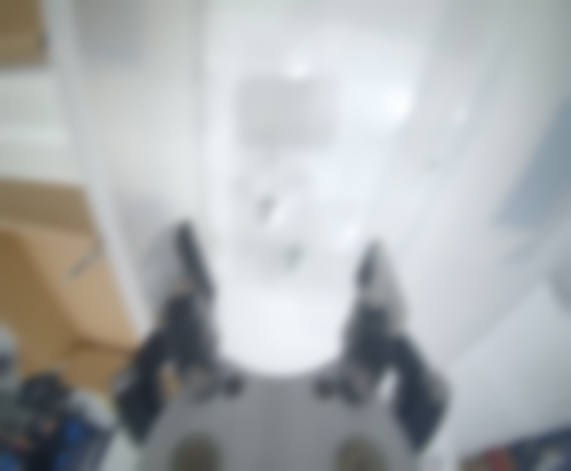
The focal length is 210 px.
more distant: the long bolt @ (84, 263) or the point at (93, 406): The point at (93, 406).
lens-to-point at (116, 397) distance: 0.061 m.
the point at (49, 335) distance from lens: 0.298 m.
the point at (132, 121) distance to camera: 0.155 m.
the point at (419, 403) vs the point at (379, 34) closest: The point at (419, 403).
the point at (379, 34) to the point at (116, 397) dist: 0.209 m.
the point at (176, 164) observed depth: 0.171 m.
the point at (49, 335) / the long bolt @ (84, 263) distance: 0.203 m.
